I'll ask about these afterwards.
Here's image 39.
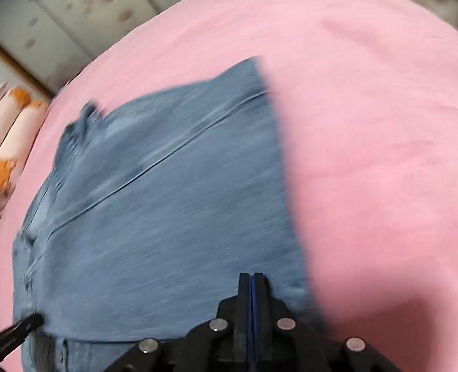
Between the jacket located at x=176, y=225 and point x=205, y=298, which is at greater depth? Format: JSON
{"value": "jacket located at x=176, y=225"}
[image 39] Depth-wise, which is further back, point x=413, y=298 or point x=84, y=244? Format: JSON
{"value": "point x=84, y=244"}
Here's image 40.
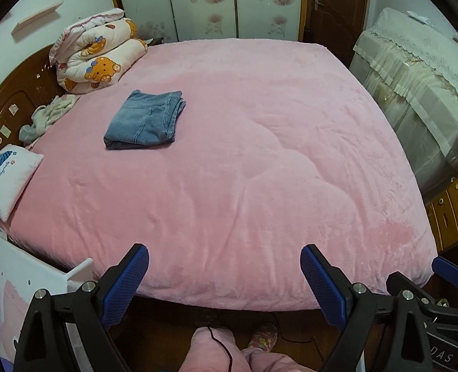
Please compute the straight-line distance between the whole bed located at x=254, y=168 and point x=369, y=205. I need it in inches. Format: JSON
{"value_in": 16.4}
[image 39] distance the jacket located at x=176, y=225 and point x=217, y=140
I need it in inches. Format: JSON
{"value_in": 2.7}
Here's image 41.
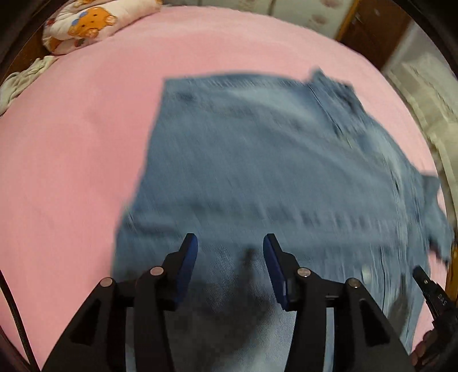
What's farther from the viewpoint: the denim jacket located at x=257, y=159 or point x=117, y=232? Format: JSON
{"value": "denim jacket located at x=257, y=159"}
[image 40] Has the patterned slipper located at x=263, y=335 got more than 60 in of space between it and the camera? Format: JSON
{"value": false}
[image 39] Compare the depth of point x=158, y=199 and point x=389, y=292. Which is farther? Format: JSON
{"value": "point x=158, y=199"}
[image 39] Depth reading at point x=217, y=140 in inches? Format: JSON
{"value_in": 6.6}
